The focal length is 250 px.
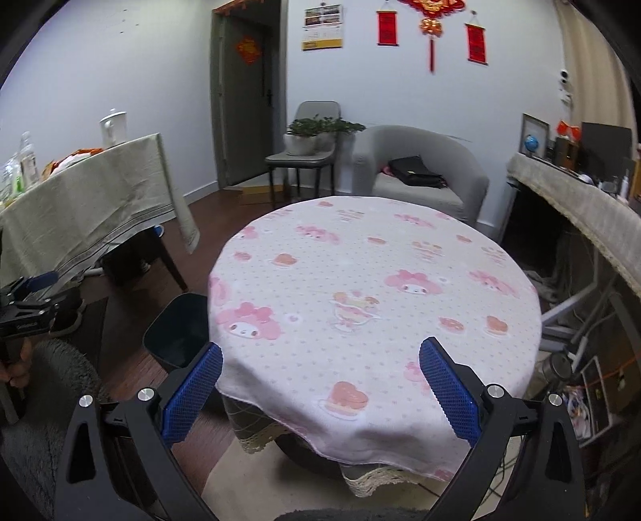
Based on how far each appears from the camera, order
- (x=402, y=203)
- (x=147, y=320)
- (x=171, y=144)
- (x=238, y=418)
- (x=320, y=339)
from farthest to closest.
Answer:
(x=171, y=144) > (x=147, y=320) > (x=402, y=203) > (x=238, y=418) > (x=320, y=339)

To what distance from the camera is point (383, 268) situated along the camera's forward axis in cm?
31.5

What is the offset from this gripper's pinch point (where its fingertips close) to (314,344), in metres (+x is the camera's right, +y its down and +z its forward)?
(-0.007, 0.031, 0.087)

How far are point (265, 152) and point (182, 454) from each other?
9.932ft

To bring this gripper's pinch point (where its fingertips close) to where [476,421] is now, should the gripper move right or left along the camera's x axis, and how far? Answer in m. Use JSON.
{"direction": "right", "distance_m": 0.049}

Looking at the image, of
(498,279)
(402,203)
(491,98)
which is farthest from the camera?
(491,98)

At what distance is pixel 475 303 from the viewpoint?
25.7 centimetres

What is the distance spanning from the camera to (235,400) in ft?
0.79

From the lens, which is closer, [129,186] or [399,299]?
[399,299]

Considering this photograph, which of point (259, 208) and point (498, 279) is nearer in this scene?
point (498, 279)

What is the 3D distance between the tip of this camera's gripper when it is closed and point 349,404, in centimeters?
8.0

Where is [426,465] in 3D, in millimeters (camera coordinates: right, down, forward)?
(94, 172, 150)

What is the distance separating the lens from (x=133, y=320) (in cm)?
87.4

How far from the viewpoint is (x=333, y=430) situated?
155 millimetres

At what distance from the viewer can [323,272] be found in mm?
308

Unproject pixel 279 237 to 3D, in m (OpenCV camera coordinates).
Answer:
(-0.064, -0.053, 0.383)

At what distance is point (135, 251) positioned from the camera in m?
1.10

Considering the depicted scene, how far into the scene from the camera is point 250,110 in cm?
224.9

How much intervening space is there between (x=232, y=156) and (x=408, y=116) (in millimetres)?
1825

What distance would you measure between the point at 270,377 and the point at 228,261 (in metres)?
0.19

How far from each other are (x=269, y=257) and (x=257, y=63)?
291.2cm

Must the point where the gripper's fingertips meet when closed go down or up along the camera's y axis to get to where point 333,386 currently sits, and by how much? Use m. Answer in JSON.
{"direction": "down", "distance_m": 0.057}

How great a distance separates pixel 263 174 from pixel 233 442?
281.7 centimetres

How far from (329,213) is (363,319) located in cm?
26.9

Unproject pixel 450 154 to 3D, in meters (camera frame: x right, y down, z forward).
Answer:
(0.770, -0.684, 1.193)

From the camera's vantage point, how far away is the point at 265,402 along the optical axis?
0.616ft

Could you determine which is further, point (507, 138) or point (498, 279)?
point (507, 138)
